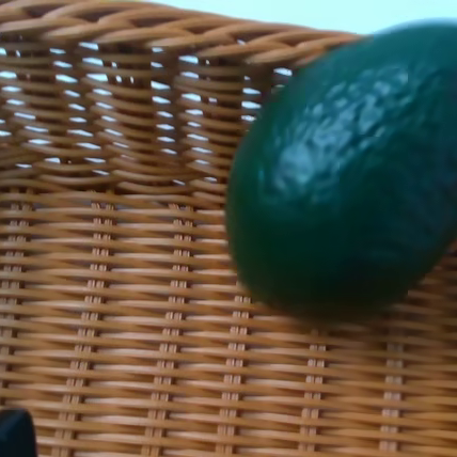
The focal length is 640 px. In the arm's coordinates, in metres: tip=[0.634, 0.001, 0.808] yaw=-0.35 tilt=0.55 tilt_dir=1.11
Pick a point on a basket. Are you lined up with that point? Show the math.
Basket: pixel (90, 309)
Going straight down, the gripper lands at: (262, 398)
Offset right in the image: about -0.058 m
Offset up in the image: about 0.030 m
Image right, in the arm's axes = (cos(yaw), sin(yaw)) = (cos(-0.35), sin(-0.35)) = (0.939, -0.343)
Image up, in the arm's axes = (-sin(yaw), cos(yaw)) = (0.343, 0.939)
Move = offset right * image right + offset up * image up = -0.058 * (0.939, -0.343) + 0.030 * (0.343, 0.939) = (-0.044, 0.048) m
Goal = tip + move = (0.634, 0.001) + (-0.044, 0.048) = (0.590, 0.049) m
Distance to move = sqrt((-0.044)^2 + 0.048^2) = 0.065 m
Lined up (within 0.02 m)? 0.065 >= 0.02, so no
